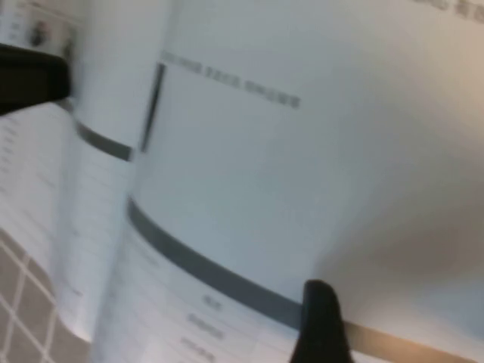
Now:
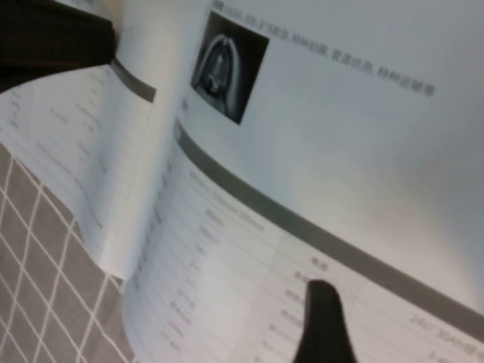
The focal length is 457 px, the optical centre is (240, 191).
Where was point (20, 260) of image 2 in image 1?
[1, 351]
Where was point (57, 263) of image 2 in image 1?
[43, 346]
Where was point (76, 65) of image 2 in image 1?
moved
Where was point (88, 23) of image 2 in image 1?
moved
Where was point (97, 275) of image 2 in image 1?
[85, 352]
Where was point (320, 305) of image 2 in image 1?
on the gripper
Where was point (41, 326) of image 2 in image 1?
out of view
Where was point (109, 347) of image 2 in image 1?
out of view
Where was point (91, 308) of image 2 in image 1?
out of view
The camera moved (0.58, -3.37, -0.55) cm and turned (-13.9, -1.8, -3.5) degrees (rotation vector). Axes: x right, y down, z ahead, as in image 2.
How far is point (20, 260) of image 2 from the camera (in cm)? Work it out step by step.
In image 1: (1, 351)
Lens distortion: small
Without the rotation = (1, 351) rotated by (13.9, 1.8, 3.5) degrees = (25, 219)
Disparity in y = 219 - 260 = -41 px
Pixels from centre = 219 - 191 = 28 px
Depth = (focal length * move down - pixels from centre * move ahead) / disparity = (457 * (-3.37) - 28 * (-0.55)) / (-41) = (-1540.09 - (-15.4)) / (-41) = -1524.69 / (-41) = 37.2 cm
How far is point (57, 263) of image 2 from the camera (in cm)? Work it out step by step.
In image 1: (43, 346)
Lens distortion: small
Without the rotation = (43, 346) rotated by (13.9, 1.8, 3.5) degrees = (63, 218)
Disparity in y = 218 - 263 = -45 px
Pixels from centre = 218 - 191 = 27 px
Depth = (focal length * move down - pixels from centre * move ahead) / disparity = (457 * (-3.37) - 27 * (-0.55)) / (-45) = (-1540.09 - (-14.85)) / (-45) = -1525.24 / (-45) = 33.9 cm
